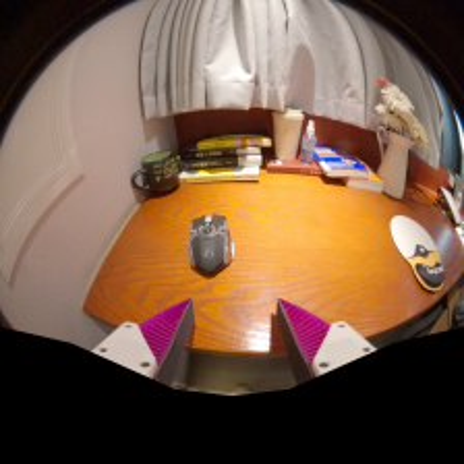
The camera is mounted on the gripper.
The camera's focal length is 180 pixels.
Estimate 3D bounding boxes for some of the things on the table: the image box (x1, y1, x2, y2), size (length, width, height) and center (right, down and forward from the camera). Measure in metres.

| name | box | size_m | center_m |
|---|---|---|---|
| black computer mouse | [189, 215, 234, 273] | [0.102, 0.066, 0.036] | [-0.032, 0.019, 0.281] |

